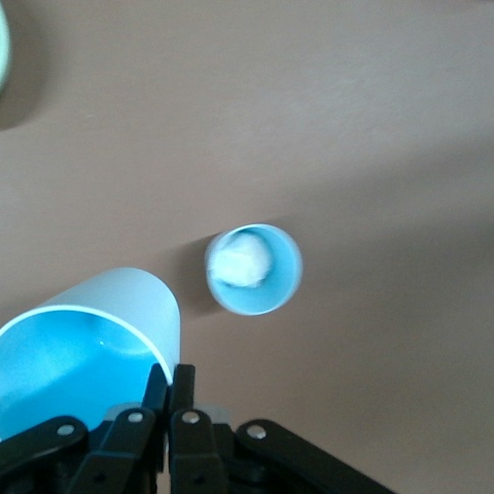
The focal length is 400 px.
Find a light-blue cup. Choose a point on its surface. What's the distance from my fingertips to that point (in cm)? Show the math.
Where the fingertips would meet: at (172, 402), depth ~ 16.4 cm
Light-blue cup: at (246, 301), depth ~ 36.2 cm
Forward = object depth - fingertip depth = 36.2 - 16.4 = 19.8 cm
Right of the fingertips ~ 5.4 cm
Down from the fingertips ~ -1.7 cm
Distance = sqrt(forward**2 + right**2 + down**2) = sqrt(19.8**2 + 5.4**2 + (-1.7)**2) = 20.6 cm
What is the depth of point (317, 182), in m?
0.415
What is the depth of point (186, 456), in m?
0.093
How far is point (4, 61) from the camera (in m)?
0.313
